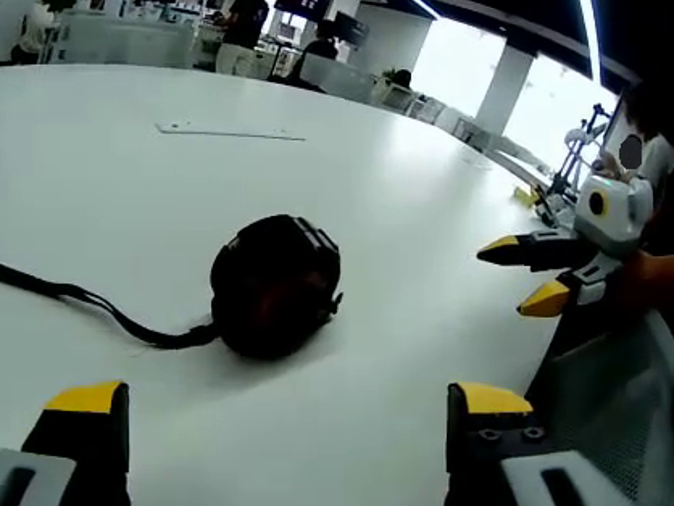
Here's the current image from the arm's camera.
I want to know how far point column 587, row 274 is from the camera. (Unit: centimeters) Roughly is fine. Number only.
27
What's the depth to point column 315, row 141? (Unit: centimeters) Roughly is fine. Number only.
68
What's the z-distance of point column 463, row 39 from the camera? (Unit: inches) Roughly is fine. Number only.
200
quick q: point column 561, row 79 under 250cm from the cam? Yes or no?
No
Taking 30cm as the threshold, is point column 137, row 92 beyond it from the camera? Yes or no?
Yes
